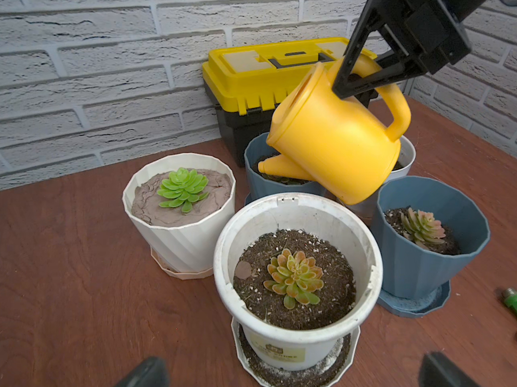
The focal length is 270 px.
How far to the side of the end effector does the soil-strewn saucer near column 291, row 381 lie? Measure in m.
Left: 0.005 m

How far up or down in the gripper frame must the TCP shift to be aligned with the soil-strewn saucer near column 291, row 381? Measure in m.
Down: 0.216 m

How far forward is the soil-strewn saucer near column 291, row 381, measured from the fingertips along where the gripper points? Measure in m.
0.132 m

